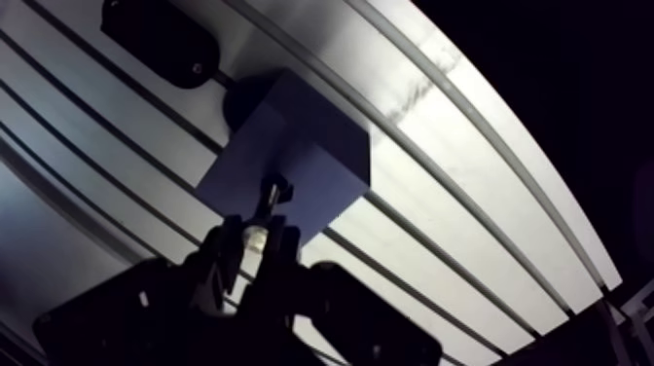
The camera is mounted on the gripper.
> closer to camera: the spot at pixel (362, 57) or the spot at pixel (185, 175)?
The spot at pixel (362, 57) sits closer.
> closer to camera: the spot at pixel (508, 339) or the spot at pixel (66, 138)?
The spot at pixel (66, 138) sits closer.
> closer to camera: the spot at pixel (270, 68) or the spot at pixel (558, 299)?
The spot at pixel (270, 68) sits closer.
